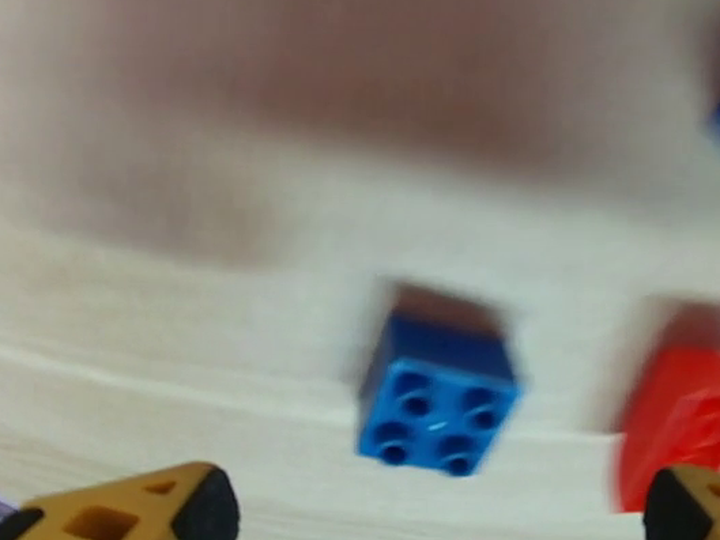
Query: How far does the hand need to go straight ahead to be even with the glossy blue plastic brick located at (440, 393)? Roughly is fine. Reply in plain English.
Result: Along the tool axis, the glossy blue plastic brick located at (440, 393) sits beyond the tool tip by 3 cm.
